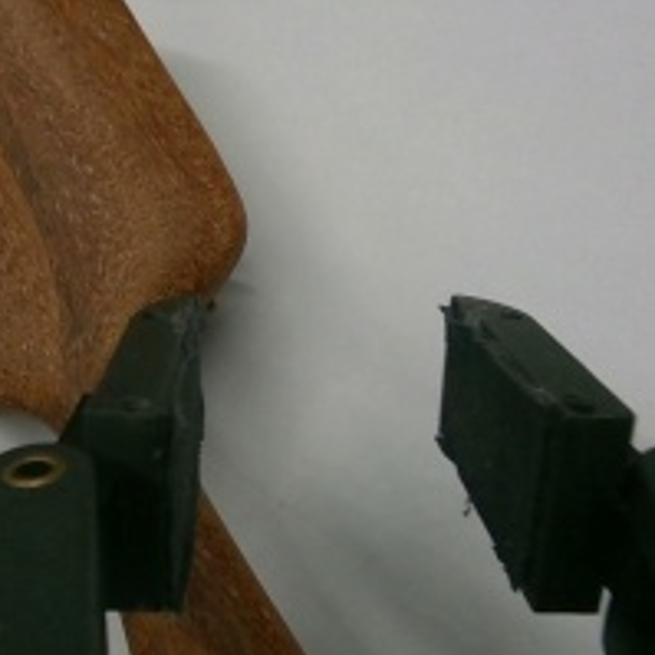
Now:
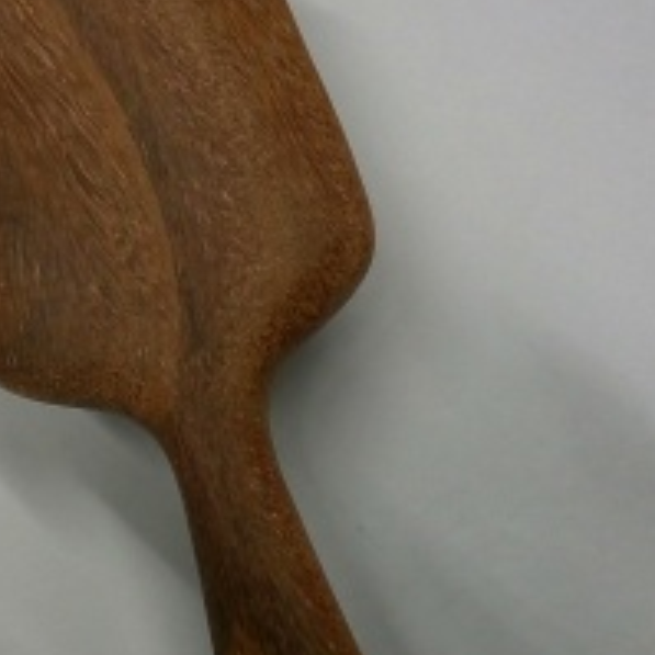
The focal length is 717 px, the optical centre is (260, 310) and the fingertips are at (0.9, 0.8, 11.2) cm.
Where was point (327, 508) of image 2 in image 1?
[246, 488]
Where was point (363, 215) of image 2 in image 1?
[230, 199]
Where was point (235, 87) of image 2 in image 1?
[99, 108]
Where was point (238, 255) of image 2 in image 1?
[110, 245]
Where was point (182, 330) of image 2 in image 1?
[62, 320]
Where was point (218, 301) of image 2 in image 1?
[94, 288]
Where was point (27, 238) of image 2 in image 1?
out of view
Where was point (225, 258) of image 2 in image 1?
[97, 250]
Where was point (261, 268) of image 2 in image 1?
[132, 253]
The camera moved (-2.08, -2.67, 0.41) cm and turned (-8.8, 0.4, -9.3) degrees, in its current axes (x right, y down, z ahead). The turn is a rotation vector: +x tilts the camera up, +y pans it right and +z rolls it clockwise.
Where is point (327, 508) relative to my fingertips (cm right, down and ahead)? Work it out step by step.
Match in image 1: (246, 488)
Lens distortion: small
Corrected for the turn = (246, 488) rotated by (8.8, -0.4, 9.3) degrees = (222, 370)
Parallax in y = 370 − 508 = -138 px
Pixels from centre = 370 − 310 = 60 px
Depth = (focal length × move down − pixels from centre × move ahead) ÷ parallax = (717 × (-2.67) − 60 × 0.41) ÷ (-138) = (-1914.39 − 24.6) ÷ (-138) = -1938.99 ÷ (-138) = 14.1 cm
Right of the camera = (x − centre x) × depth ÷ focal length = (327 − 260) × 14.1 ÷ 717 = 1.3 cm
Down from the camera = (y − centre y) × depth ÷ focal length = (508 − 310) × 14.1 ÷ 717 = 3.9 cm
From the fingertips = (right, down, depth) − fingertips = (1.3, 3.9, 14.1) − (0.9, 0.8, 11.2) = (0.4, 3.1, 2.9) cm
Between the fingers? no
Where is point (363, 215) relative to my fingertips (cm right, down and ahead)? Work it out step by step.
Match in image 1: (230, 199)
Lens distortion: small
Corrected for the turn = (230, 199) rotated by (8.8, -0.4, 9.3) degrees = (252, 79)
Parallax in y = 79 − 215 = -136 px
Pixels from centre = 79 − 310 = -231 px
Depth = (focal length × move down − pixels from centre × move ahead) ÷ parallax = (717 × (-2.67) − (-231) × 0.41) ÷ (-136) = (-1914.39 − (-94.71)) ÷ (-136) = -1819.68 ÷ (-136) = 13.4 cm
Right of the camera = (x − centre x) × depth ÷ focal length = (363 − 260) × 13.4 ÷ 717 = 1.9 cm
Down from the camera = (y − centre y) × depth ÷ focal length = (215 − 310) × 13.4 ÷ 717 = -1.8 cm
From the fingertips = (right, down, depth) − fingertips = (1.9, -1.8, 13.4) − (0.9, 0.8, 11.2) = (1.0, -2.6, 2.2) cm
Between the fingers? no
